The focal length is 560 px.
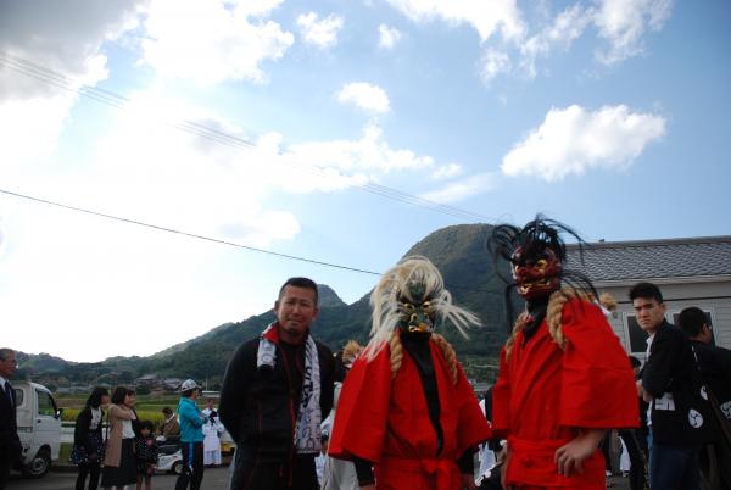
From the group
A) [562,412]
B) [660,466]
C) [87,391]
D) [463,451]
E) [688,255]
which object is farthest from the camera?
[87,391]

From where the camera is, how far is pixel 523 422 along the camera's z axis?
2.88 metres

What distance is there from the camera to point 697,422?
4285 millimetres

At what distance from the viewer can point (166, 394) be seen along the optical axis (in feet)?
141

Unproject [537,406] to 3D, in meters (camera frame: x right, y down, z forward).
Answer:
(0.87, 0.81, 2.81)

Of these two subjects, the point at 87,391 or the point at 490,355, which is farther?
the point at 87,391

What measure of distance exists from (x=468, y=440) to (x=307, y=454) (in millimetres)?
999

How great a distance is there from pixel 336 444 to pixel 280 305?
1.08 meters

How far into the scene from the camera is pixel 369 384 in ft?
10.1

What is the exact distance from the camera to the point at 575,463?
2574 mm

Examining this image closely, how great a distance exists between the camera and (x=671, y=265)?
15375 mm

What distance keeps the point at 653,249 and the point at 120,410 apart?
53.2 feet

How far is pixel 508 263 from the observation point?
3619 mm

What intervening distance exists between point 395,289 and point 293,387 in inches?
36.2

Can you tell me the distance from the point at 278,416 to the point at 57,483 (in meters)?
12.5

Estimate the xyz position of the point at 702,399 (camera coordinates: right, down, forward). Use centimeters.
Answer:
(266, 122, 439)

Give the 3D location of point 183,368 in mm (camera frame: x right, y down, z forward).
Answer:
(-15515, 10534, 47469)

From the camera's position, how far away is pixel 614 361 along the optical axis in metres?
2.62

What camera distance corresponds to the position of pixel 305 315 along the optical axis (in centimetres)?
370

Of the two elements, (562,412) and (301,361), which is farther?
(301,361)

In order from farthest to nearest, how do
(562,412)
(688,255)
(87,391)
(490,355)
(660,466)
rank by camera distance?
1. (87,391)
2. (490,355)
3. (688,255)
4. (660,466)
5. (562,412)

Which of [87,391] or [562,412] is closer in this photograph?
[562,412]

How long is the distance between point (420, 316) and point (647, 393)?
2.21 metres
